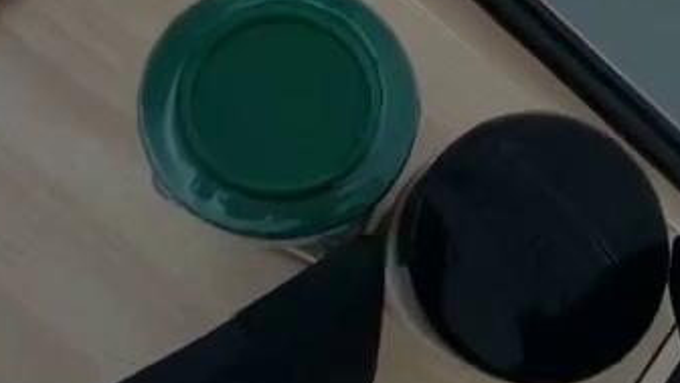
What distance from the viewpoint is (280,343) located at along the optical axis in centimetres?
7.1

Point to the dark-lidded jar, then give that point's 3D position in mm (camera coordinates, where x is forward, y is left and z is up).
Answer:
(531, 248), at (94, -28, -8)

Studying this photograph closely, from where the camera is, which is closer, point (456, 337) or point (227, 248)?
point (456, 337)

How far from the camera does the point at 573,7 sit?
1209 millimetres

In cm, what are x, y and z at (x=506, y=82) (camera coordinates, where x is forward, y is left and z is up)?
(22.3, -5.8, 3.8)

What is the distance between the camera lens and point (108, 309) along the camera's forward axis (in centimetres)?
21.0

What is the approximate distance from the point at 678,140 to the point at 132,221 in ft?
0.983

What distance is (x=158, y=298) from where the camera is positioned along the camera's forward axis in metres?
0.211

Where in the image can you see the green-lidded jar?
[280, 108]

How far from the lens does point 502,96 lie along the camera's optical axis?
0.222 metres

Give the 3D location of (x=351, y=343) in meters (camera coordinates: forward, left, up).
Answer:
(0.087, -0.002, -0.019)

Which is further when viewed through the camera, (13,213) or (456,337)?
(13,213)

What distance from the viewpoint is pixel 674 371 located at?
8.37 inches

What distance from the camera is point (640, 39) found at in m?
1.202

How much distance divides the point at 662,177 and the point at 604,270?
0.310 m

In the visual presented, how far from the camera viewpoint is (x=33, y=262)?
0.212m

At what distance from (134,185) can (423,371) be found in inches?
4.15

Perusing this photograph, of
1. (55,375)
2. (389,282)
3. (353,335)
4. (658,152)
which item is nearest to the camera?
(353,335)
